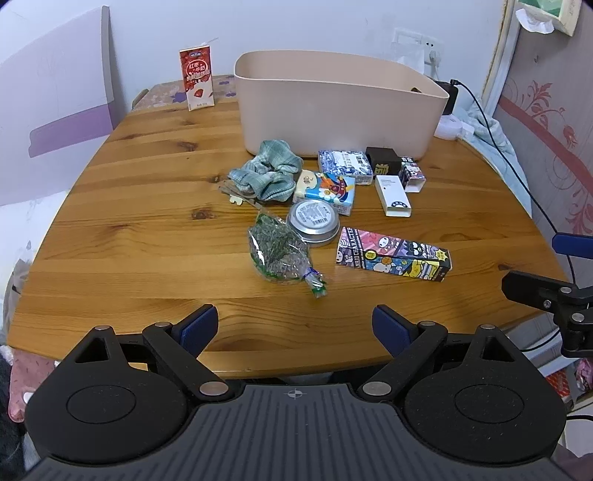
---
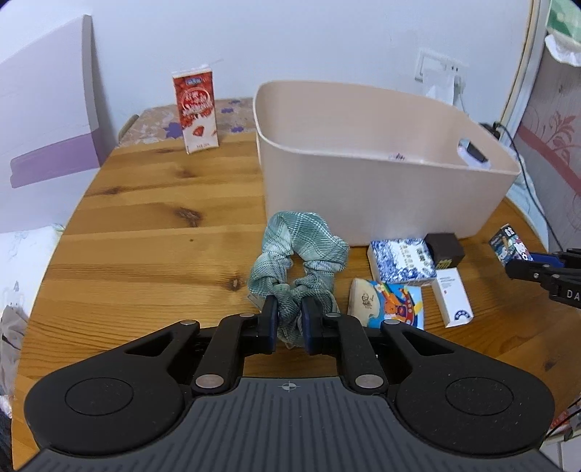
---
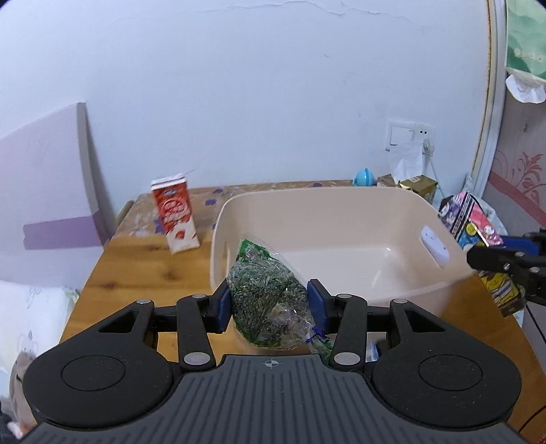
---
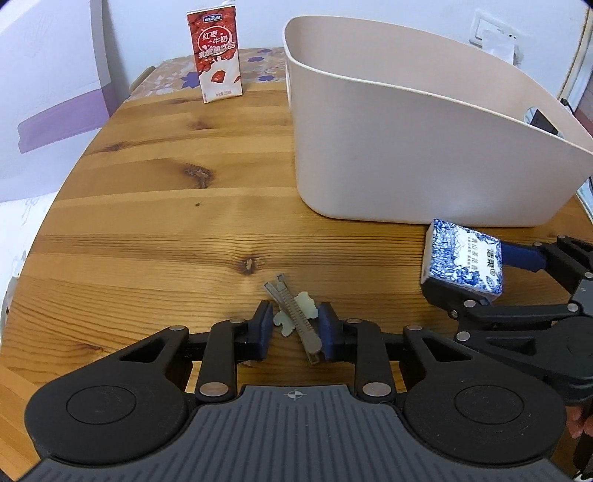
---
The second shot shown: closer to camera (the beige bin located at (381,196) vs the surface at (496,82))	beige bin located at (381,196)
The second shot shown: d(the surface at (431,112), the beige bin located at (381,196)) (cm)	25
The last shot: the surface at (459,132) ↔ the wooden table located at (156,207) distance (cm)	23
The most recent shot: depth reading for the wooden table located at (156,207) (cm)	22
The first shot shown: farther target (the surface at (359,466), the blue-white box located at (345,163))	blue-white box located at (345,163)
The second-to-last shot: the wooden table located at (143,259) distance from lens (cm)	41
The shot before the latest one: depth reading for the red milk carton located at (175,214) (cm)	39
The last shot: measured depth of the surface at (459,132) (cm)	12
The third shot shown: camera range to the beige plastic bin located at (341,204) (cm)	37
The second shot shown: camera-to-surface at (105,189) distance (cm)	33
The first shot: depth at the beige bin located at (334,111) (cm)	29
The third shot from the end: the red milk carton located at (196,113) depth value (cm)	35
